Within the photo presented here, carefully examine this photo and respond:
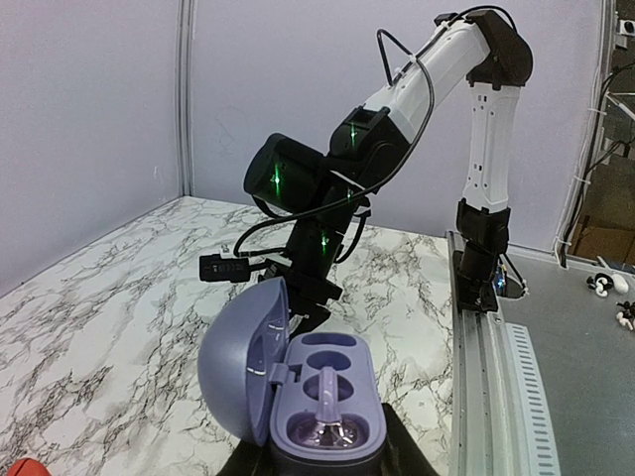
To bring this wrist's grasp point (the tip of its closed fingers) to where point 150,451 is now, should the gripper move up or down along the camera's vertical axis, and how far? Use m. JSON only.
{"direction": "down", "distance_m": 0.140}

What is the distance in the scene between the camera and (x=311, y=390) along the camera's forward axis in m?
0.08

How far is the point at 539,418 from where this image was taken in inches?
11.44

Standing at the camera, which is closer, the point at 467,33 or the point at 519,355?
the point at 467,33

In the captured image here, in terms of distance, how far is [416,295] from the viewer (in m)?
0.51

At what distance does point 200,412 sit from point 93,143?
61.0cm

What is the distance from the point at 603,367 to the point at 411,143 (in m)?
0.43

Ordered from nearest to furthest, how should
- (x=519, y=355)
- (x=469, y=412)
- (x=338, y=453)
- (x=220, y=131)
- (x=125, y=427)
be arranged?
(x=338, y=453) → (x=125, y=427) → (x=469, y=412) → (x=519, y=355) → (x=220, y=131)

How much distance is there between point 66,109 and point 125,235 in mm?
299

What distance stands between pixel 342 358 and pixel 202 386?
0.155 ft

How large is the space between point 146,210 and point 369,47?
680mm

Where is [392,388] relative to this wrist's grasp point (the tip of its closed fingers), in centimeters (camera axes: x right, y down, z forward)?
(7.4, 10.4, 24.6)

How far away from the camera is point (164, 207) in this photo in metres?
0.79

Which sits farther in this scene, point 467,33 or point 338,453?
point 467,33

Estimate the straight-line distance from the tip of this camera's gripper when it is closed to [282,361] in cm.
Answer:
2.3

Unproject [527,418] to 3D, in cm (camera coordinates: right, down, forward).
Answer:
(22.8, 19.6, 29.3)

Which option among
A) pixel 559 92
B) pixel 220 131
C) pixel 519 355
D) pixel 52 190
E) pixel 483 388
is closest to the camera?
pixel 483 388

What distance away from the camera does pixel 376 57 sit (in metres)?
0.65

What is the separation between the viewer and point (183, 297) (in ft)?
1.54

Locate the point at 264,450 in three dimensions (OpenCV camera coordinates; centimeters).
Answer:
(-1.4, 4.9, 6.9)

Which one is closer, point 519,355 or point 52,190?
point 519,355

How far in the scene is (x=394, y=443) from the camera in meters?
0.07

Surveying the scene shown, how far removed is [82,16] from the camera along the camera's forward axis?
44.5 cm

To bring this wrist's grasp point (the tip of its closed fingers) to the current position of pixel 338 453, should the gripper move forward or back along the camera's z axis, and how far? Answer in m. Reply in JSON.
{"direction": "back", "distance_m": 0.032}

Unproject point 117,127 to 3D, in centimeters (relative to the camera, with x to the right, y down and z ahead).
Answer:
(-47.2, -26.8, 63.7)

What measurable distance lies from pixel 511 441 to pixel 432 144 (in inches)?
23.76

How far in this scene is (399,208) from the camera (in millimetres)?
774
